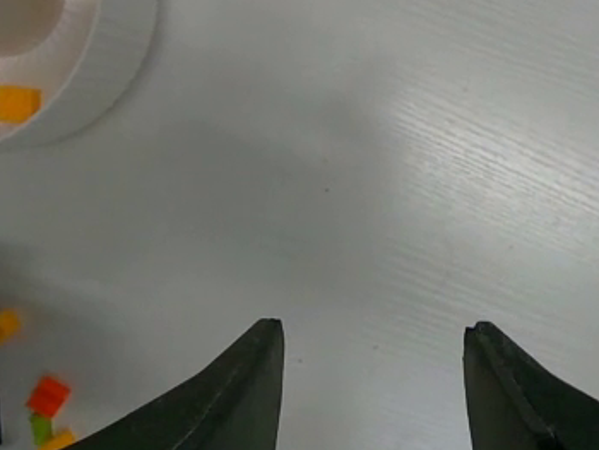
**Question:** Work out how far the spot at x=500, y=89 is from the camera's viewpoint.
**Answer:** 33.5 centimetres

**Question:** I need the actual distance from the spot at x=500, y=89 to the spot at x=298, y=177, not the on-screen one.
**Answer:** 11.3 centimetres

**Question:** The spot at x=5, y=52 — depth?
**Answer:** 32.5 centimetres

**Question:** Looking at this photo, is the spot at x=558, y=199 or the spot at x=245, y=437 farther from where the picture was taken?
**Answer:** The spot at x=558, y=199

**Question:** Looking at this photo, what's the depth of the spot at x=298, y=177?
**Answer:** 35.1 centimetres

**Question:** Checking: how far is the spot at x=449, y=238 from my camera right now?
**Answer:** 35.0 centimetres

